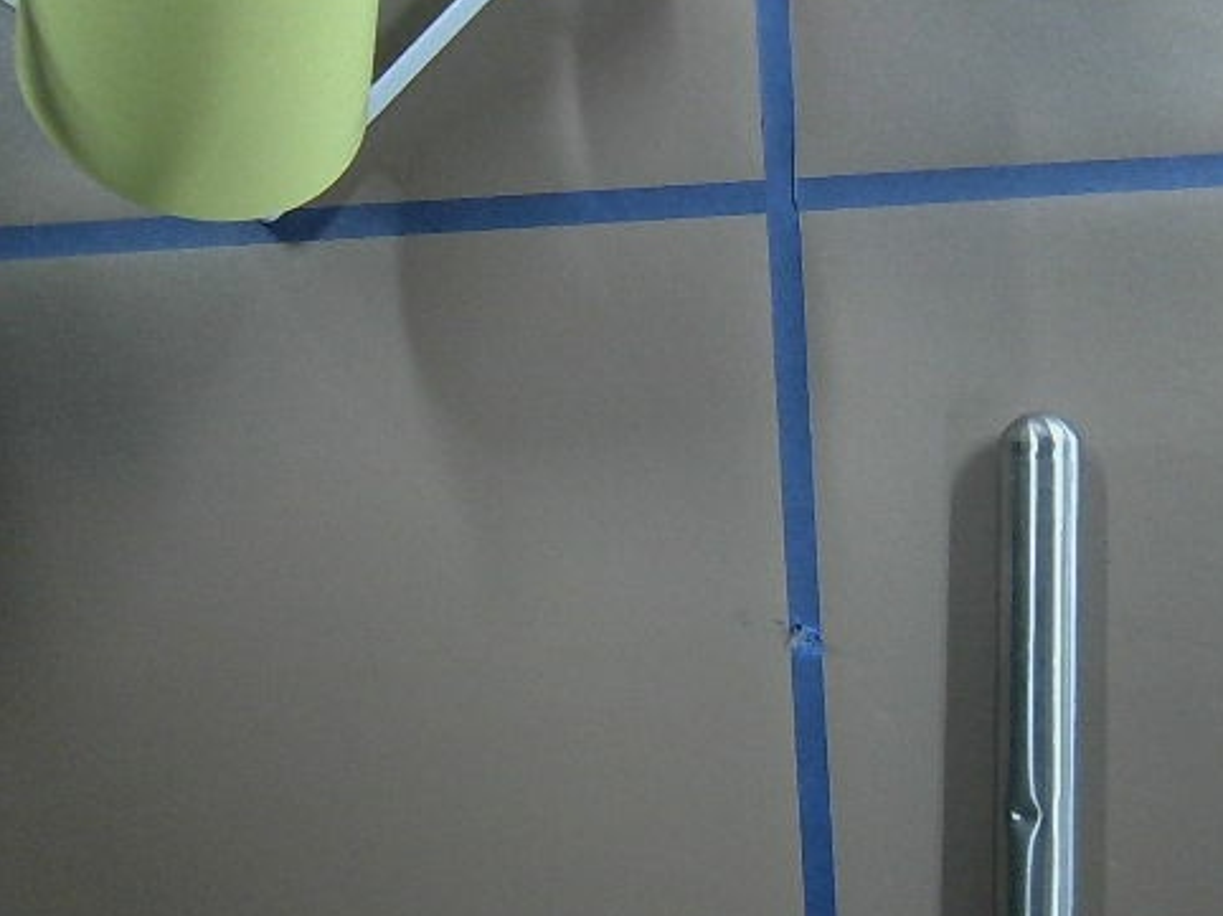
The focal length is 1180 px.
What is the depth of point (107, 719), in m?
0.363
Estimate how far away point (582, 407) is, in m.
0.358
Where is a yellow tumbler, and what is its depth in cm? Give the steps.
Location: (196, 64)
Endpoints: (19, 74), (369, 74)
Size in the image = 369 - 19 = 350 px
True size ≈ 7.1 cm
Depth = focal length × true size / size in the image = 1180 × 7.1 / 350 = 23.9 cm
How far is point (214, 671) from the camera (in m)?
0.362
